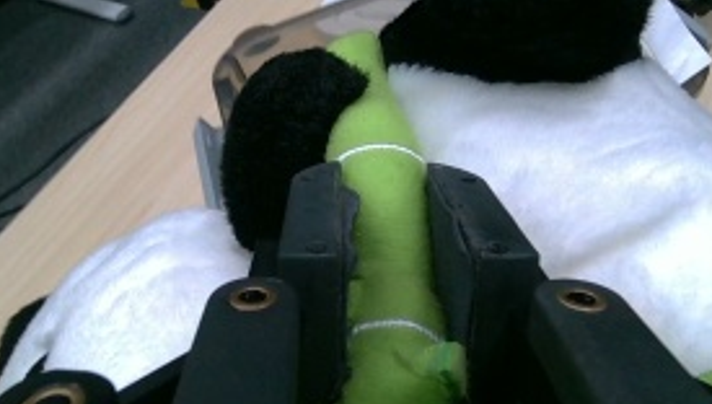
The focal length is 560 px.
Can you tell if the point at <513, 239> is closer to the camera than the point at <174, 24>? Write 1 for yes and 0 for no. -> 1
How far does the point at <133, 68> lie from the point of view of this shot? -> 1.67 metres
How much more depth does the point at <156, 1> have than the point at <141, 167>? -> 1.40 metres
Do you think the point at <182, 11> or the point at <542, 299> is closer to the camera? -> the point at <542, 299>
How far apart are the point at <141, 167> and the point at <542, 299> in real space, point to point? -> 0.47 metres
How far apart are the point at <156, 1> and the point at <513, 239> in real space, point to point? -> 2.06 metres
Straight-line distance, the point at <174, 24> to the point at <182, 11>? -> 0.06 metres
